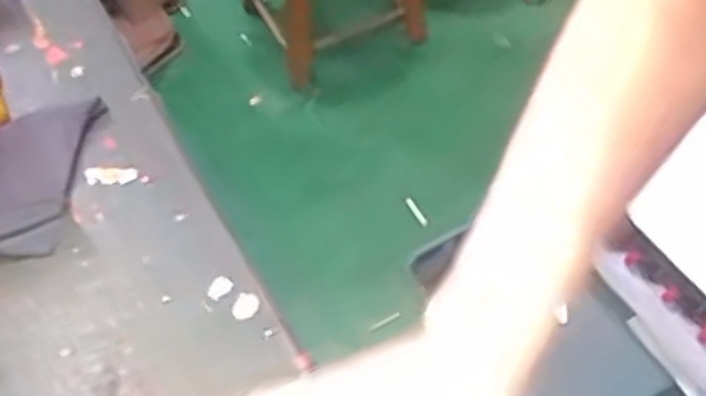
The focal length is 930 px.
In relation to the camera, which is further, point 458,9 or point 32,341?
point 458,9

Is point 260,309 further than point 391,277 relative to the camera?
No

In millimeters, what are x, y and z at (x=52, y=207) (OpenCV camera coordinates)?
(-201, 6, 622)

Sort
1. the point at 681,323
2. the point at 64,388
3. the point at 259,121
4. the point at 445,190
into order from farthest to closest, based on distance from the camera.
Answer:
the point at 445,190 > the point at 259,121 > the point at 681,323 > the point at 64,388

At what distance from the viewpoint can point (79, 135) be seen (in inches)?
25.81

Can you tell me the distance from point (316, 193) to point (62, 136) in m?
1.01

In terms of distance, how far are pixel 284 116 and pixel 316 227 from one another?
0.684ft

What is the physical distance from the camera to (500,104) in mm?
1764

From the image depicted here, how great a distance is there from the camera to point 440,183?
1747 millimetres

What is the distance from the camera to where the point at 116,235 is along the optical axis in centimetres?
61.6

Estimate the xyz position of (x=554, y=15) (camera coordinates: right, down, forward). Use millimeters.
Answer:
(383, -347, 1780)

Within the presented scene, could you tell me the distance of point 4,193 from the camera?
611mm

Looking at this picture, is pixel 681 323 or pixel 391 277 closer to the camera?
pixel 681 323

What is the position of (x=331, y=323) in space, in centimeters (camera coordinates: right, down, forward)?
(-4.0, 22.7, 170.3)

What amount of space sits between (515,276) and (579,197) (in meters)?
0.04

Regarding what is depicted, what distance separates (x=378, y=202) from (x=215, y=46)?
0.42m

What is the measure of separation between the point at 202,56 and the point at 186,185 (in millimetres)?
1132

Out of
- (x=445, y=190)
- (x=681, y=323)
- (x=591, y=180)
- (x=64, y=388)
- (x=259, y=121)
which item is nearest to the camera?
(x=591, y=180)

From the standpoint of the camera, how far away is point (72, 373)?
0.55 metres

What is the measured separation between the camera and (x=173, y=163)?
657 millimetres

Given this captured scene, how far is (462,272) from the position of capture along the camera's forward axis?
1.395 ft

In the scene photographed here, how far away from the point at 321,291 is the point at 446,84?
44.1 cm

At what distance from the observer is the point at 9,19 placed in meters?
0.72
